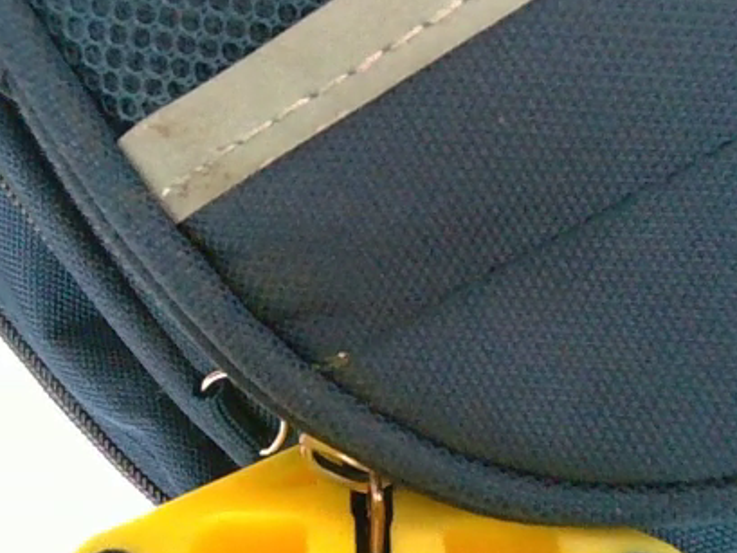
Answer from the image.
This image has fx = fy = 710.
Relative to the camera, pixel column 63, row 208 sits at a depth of 8.0 centimetres.
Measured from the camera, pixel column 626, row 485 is 6.9 centimetres away.
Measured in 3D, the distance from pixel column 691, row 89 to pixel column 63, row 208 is 6.7 centimetres.
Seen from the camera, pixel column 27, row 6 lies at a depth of 6.7 centimetres.
